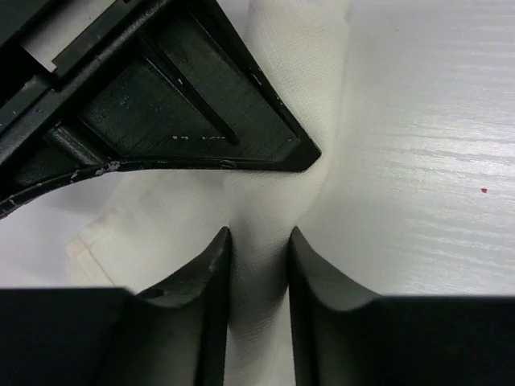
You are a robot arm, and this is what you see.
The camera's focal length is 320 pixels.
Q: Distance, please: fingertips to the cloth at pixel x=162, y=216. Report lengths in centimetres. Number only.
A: 6.4
